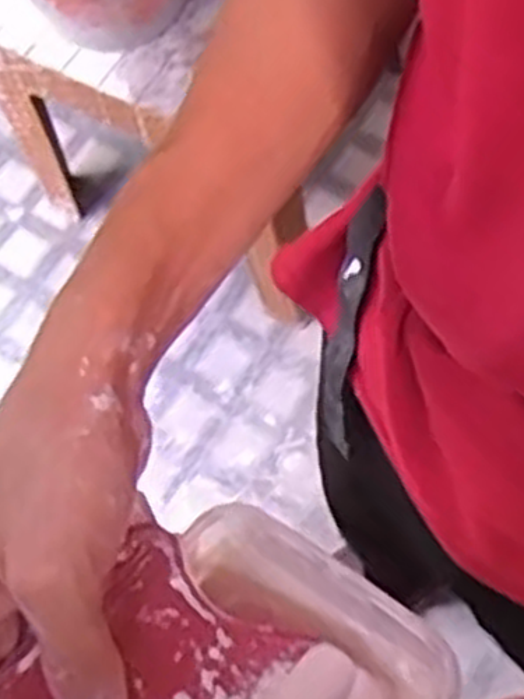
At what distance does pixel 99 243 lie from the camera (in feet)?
1.155

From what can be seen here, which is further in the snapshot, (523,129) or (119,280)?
(119,280)

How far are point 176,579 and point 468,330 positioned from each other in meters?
0.140

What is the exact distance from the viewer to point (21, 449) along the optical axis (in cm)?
31.6

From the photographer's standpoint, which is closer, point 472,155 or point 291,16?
point 472,155

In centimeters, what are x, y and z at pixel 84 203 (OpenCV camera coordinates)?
(-30.3, -25.3, 179.0)

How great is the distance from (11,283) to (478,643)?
93.0 cm

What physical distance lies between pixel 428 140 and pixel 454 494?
16.9 centimetres

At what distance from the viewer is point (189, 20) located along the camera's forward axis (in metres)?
1.294

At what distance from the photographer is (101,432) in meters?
0.313

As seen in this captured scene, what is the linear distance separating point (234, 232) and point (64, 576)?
0.465 ft

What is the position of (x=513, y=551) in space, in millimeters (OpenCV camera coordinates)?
(113, 91, 461)

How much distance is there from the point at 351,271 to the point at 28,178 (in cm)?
140.6

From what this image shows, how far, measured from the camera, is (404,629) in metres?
0.364

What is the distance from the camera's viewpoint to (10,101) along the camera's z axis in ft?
4.819

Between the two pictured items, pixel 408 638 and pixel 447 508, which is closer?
pixel 408 638

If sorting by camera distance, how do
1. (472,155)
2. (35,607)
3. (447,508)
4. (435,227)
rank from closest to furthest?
(35,607) → (472,155) → (435,227) → (447,508)

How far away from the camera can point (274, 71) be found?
0.388 m

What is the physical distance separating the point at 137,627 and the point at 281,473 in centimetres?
121.1

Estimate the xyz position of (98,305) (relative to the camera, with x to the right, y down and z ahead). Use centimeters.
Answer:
(-5.2, -1.4, 33.4)

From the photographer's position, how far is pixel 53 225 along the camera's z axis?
1.765m

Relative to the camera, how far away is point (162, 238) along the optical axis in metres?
0.356

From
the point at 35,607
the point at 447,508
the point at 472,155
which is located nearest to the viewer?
the point at 35,607
